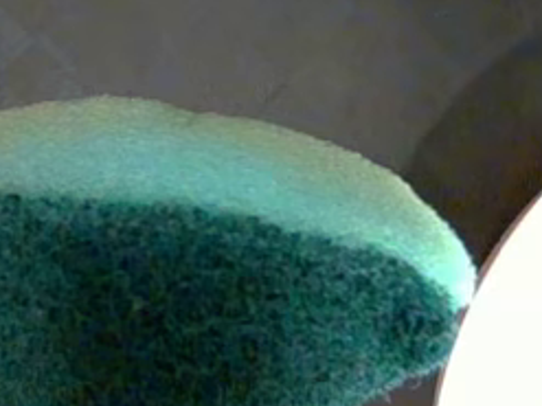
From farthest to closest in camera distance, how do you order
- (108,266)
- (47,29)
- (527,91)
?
1. (527,91)
2. (47,29)
3. (108,266)

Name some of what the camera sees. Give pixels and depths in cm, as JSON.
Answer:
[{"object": "green sponge", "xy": [150, 303], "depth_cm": 6.1}]

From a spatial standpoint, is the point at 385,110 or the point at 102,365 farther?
the point at 385,110

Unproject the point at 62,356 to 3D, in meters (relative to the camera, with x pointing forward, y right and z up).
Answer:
(0.062, -0.019, -0.014)

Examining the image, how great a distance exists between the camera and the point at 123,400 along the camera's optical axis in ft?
0.21

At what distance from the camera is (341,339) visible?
0.216 ft

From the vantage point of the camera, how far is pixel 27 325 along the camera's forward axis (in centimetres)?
6.1

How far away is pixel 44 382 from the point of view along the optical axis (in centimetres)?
6.2

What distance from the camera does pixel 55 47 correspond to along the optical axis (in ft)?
0.56

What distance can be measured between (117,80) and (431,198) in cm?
8.6

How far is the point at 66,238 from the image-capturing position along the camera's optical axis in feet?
0.20

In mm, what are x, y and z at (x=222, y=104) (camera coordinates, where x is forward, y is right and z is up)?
(181, -13, 25)

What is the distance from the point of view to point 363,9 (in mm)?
185

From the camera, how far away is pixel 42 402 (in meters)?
0.06

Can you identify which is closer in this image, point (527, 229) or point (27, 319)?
point (27, 319)

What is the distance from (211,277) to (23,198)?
0.02m

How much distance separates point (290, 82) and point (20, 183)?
128 mm
